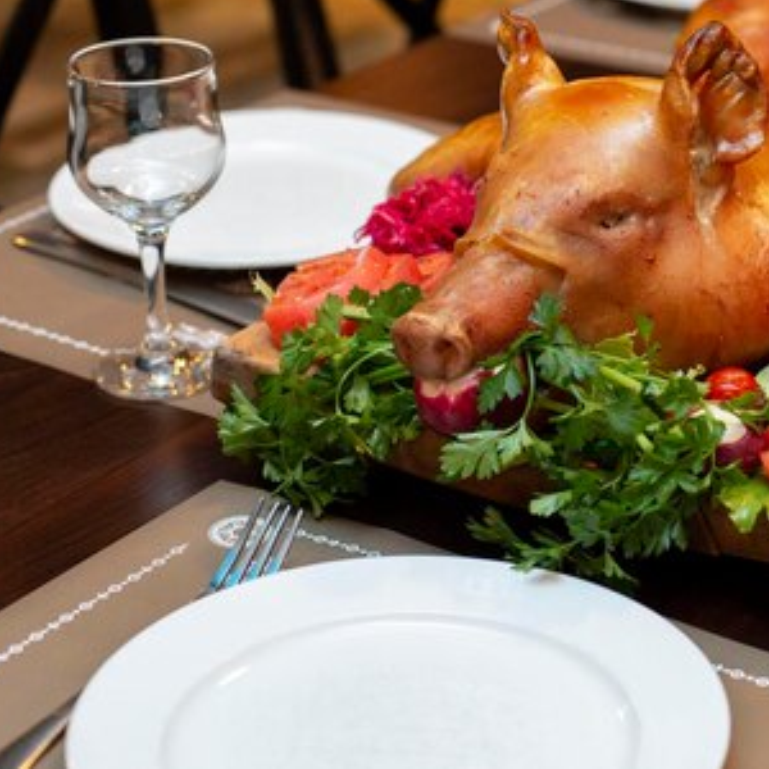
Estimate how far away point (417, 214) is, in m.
1.572
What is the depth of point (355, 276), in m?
1.534
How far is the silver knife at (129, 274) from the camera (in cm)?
170.1
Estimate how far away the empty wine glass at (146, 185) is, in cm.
154.0
